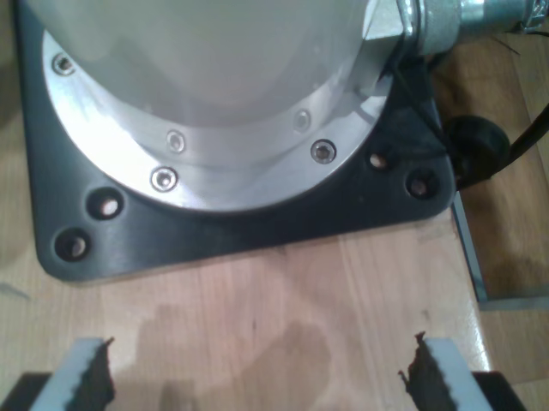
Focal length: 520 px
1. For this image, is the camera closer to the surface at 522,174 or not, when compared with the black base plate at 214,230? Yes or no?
No
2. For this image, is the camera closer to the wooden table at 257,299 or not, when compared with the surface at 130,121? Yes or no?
No
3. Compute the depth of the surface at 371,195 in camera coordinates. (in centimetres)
18.4 centimetres or so.
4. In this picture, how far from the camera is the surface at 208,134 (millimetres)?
Roughly 151 millimetres.
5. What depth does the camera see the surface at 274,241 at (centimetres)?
18.1 centimetres, roughly.
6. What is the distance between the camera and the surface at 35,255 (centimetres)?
The depth is 18.2 centimetres.
